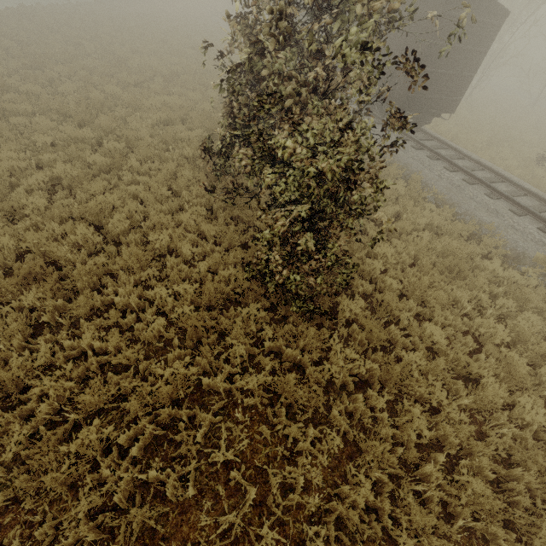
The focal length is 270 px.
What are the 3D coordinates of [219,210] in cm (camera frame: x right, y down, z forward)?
(-155, -183, 795)

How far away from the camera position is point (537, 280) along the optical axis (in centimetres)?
760

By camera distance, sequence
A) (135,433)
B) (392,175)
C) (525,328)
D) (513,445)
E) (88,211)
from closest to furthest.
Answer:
1. (135,433)
2. (513,445)
3. (525,328)
4. (88,211)
5. (392,175)

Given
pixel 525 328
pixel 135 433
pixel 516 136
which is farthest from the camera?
pixel 516 136

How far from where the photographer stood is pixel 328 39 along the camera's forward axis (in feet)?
15.0

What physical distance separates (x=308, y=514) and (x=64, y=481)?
3.25 metres

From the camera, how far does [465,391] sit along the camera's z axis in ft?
16.8

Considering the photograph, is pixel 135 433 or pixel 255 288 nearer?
pixel 135 433

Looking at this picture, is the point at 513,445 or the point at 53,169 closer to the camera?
the point at 513,445

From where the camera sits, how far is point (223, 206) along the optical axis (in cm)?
800

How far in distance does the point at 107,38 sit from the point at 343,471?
1179 inches

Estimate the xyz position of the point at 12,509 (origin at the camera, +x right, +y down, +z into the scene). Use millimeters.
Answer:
(-3248, 2950, 3402)

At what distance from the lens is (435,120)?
1722cm

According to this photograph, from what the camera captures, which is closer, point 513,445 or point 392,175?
point 513,445

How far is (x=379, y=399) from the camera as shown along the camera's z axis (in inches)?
187

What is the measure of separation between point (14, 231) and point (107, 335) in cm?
388

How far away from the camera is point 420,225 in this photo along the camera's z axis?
8.94 metres

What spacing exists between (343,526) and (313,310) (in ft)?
10.3

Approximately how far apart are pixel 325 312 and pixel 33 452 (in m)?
4.69

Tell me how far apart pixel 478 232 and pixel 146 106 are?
1423 centimetres

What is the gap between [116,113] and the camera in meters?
11.5

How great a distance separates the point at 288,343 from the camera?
530 centimetres

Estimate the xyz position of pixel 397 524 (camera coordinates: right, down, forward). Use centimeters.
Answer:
(173, 350, 381)
